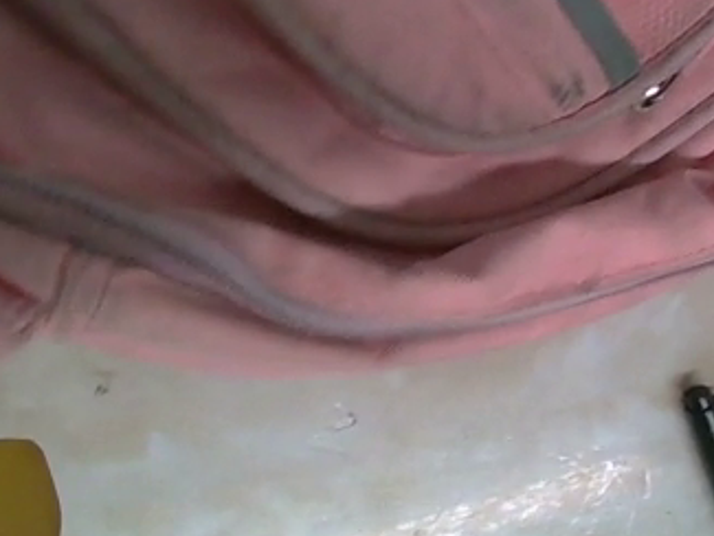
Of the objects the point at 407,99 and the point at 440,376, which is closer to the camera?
the point at 407,99

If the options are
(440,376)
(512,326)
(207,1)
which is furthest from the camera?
(440,376)

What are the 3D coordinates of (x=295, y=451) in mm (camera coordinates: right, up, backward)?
(-14, -44, -220)

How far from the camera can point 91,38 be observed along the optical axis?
0.154m

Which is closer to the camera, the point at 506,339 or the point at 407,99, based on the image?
the point at 407,99

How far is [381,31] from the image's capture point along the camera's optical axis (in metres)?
0.153

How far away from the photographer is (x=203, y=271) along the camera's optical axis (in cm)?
16.3

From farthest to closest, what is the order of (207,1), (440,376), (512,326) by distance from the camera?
(440,376), (512,326), (207,1)

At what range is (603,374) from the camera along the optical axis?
0.241 meters

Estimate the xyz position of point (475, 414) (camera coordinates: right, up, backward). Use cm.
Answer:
(3.2, -3.8, -23.2)

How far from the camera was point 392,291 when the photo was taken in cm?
16.9

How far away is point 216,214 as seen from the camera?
165mm

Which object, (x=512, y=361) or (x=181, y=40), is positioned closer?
(x=181, y=40)

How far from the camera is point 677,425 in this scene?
0.818 ft

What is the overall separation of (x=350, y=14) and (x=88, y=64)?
0.048 m

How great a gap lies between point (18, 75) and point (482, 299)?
0.309ft

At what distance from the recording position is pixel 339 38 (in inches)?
5.92

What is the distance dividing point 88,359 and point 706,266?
5.66 inches

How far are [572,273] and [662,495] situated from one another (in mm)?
105

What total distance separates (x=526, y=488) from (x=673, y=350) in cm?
5.8

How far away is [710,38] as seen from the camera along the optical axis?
0.184 meters

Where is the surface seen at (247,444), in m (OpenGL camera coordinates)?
(-0.025, -0.042, -0.217)

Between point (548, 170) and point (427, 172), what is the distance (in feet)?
0.102
